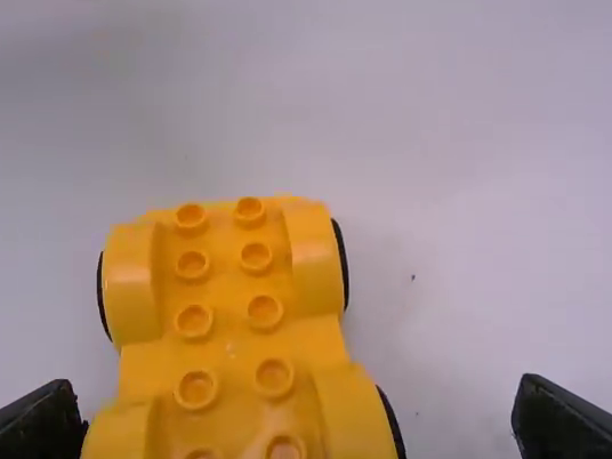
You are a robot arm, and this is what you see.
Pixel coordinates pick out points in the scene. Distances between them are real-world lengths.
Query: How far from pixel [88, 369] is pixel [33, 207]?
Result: 0.069 m
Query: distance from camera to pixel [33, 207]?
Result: 0.155 m
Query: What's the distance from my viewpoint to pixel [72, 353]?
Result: 0.122 m
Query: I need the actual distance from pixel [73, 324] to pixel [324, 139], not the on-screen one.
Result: 0.112 m
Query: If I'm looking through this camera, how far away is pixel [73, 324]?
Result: 0.127 m
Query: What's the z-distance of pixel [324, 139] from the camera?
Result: 0.181 m
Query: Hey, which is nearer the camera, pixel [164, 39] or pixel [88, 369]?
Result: pixel [88, 369]
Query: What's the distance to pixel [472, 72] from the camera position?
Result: 0.215 m
